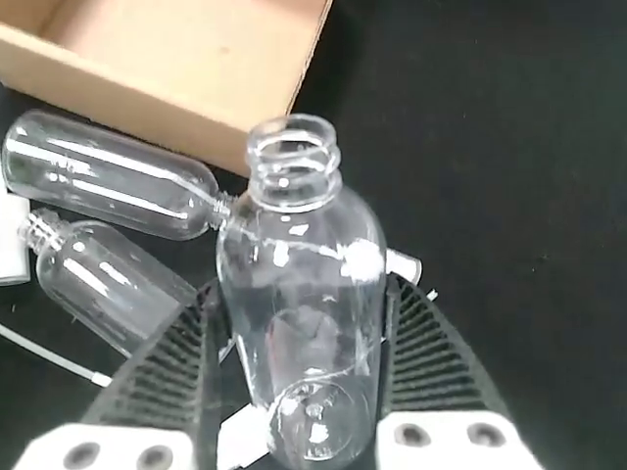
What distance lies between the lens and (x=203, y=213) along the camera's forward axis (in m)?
0.229

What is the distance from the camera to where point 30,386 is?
0.213m

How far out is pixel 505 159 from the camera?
0.298 meters

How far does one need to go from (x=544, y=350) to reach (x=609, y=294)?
62 mm

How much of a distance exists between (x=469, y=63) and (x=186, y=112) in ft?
0.700

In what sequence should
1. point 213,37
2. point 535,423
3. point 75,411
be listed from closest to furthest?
point 75,411 → point 535,423 → point 213,37

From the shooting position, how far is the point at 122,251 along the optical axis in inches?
8.53

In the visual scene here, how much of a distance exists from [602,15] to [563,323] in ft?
0.863

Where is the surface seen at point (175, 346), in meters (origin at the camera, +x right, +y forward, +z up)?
(-0.031, 0.105, -0.027)

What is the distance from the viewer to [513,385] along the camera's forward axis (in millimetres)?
252

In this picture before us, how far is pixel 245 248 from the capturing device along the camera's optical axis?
0.367 feet

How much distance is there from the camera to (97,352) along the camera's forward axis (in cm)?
22.2

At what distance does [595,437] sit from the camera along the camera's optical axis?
0.821 ft

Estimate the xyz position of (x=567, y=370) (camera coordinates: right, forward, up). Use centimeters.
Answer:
(15.1, 26.0, -8.2)

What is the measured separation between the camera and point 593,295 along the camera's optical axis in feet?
0.911

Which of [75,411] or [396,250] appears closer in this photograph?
[75,411]

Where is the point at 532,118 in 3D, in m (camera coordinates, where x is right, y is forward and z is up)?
(0.157, 0.313, 0.078)

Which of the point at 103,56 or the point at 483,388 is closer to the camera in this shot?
the point at 483,388

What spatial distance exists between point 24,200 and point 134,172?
57mm

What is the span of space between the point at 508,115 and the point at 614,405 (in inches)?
7.63

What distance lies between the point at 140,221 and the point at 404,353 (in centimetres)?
17.0

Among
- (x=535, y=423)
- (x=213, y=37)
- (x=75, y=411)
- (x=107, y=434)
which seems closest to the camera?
(x=107, y=434)

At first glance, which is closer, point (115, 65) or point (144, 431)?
point (144, 431)
